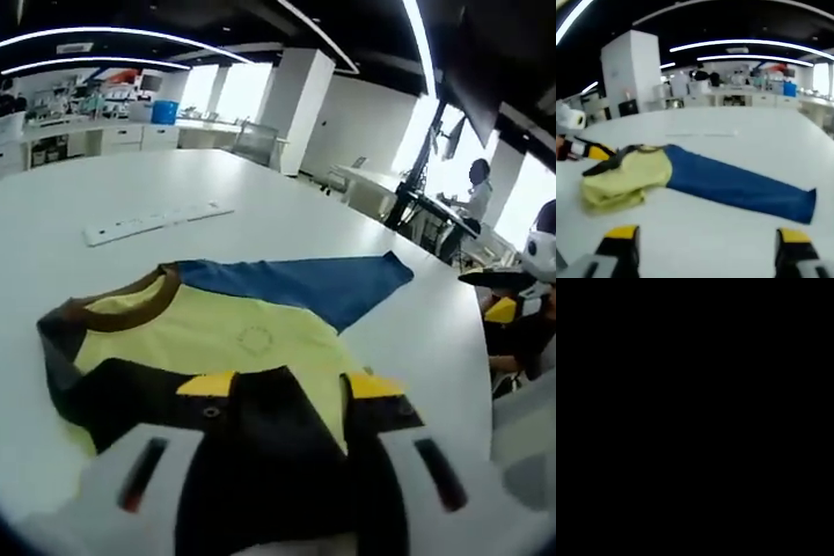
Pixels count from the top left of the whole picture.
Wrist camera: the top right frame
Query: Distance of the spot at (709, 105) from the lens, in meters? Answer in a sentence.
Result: In camera coordinates, the spot at (709, 105) has a depth of 2.729 meters.
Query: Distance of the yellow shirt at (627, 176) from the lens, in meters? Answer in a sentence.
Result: In camera coordinates, the yellow shirt at (627, 176) has a depth of 0.347 meters.
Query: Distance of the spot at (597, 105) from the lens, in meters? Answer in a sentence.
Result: In camera coordinates, the spot at (597, 105) has a depth of 4.711 meters.
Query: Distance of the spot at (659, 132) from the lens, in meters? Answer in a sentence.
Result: In camera coordinates, the spot at (659, 132) has a depth of 0.688 meters.
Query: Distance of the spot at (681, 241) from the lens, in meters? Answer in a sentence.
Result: In camera coordinates, the spot at (681, 241) has a depth of 0.171 meters.
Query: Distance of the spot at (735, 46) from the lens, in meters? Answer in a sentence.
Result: In camera coordinates, the spot at (735, 46) has a depth of 5.207 meters.
